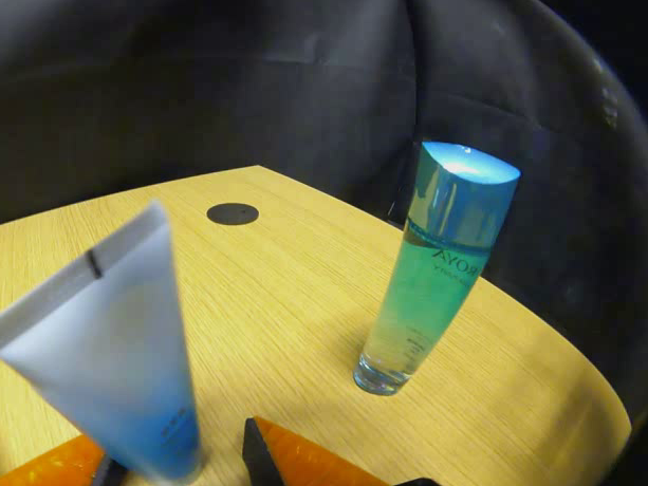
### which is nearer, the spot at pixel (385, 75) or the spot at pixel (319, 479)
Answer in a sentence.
The spot at pixel (319, 479) is closer to the camera.

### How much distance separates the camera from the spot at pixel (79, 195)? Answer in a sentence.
I'd say 30.5 cm.

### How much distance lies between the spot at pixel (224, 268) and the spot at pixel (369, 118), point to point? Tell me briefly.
Around 46.2 cm.

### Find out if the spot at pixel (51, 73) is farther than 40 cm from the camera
No

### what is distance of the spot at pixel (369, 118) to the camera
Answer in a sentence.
Its depth is about 57.7 cm.

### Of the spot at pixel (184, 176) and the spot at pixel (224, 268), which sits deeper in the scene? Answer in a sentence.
The spot at pixel (184, 176) lies farther out.

